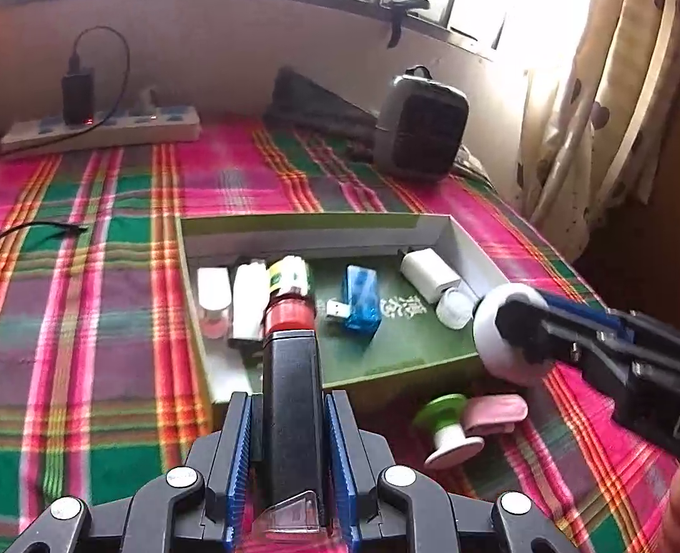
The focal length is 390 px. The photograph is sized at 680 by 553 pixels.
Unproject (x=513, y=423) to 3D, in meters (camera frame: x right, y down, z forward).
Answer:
(0.111, 0.088, 0.211)

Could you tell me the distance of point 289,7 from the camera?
1.502 ft

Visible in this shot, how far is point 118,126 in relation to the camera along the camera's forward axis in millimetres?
377

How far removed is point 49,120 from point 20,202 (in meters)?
0.178

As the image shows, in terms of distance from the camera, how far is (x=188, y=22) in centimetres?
41.7

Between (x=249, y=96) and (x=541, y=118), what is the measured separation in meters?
0.503

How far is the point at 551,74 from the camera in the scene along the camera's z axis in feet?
1.787

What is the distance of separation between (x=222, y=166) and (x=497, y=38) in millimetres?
615

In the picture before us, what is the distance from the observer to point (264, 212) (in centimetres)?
34.0

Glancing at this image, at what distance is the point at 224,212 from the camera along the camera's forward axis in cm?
32.2

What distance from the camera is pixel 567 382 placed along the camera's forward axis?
0.908 feet

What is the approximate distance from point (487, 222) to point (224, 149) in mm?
337

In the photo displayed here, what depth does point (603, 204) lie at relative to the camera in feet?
2.635

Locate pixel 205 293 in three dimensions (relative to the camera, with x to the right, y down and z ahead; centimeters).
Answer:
(-7.6, 0.9, 20.9)

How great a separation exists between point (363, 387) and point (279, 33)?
514mm

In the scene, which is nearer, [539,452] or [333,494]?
[333,494]

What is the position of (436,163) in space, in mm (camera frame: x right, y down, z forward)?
(129, -147, 479)

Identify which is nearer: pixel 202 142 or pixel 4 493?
pixel 4 493

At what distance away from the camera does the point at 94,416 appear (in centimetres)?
15.7

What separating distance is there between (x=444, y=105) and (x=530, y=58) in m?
0.334

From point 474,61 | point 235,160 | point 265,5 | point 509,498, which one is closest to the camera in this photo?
point 509,498

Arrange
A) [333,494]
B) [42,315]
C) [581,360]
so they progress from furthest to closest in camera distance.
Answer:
[42,315], [581,360], [333,494]

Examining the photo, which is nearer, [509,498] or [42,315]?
[509,498]
